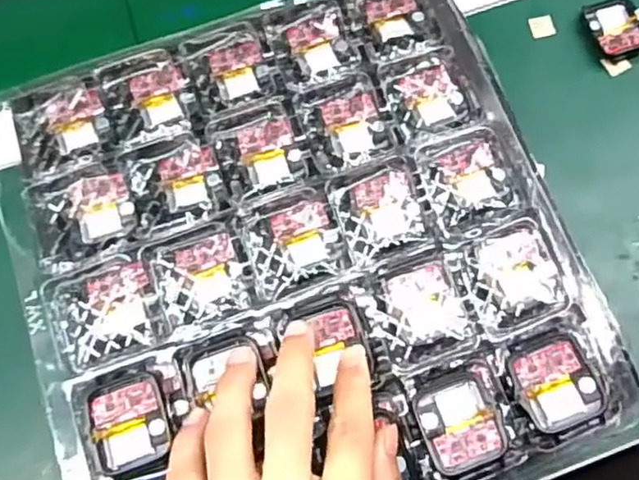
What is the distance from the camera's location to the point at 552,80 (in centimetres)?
43.3

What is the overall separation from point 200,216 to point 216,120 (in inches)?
2.18

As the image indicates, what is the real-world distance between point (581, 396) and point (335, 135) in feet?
0.627

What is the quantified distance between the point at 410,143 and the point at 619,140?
0.162m

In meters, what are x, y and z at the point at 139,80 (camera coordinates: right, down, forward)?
(-0.105, -0.094, 0.394)

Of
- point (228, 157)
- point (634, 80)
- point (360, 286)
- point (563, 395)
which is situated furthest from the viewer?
point (634, 80)

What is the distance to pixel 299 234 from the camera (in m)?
0.354

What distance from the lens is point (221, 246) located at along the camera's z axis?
1.146ft

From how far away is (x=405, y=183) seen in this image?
0.347 metres

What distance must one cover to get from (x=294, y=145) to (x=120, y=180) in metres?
0.095

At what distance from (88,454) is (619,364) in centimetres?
25.6

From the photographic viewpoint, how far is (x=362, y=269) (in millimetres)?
335

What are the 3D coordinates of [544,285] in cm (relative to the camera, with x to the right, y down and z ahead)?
(11.5, 2.4, 32.6)

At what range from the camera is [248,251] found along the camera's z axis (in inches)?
13.57

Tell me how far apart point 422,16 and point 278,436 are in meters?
0.251

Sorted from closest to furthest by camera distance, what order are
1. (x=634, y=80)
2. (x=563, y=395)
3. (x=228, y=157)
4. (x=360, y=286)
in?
(x=563, y=395), (x=360, y=286), (x=228, y=157), (x=634, y=80)

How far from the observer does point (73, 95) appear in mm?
385

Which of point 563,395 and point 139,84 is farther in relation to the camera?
point 139,84

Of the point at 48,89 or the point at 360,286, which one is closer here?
the point at 360,286

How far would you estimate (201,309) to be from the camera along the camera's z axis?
34.0 cm

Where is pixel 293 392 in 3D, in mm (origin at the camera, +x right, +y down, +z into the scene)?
(-11, 67, 288)

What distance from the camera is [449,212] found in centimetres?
34.0
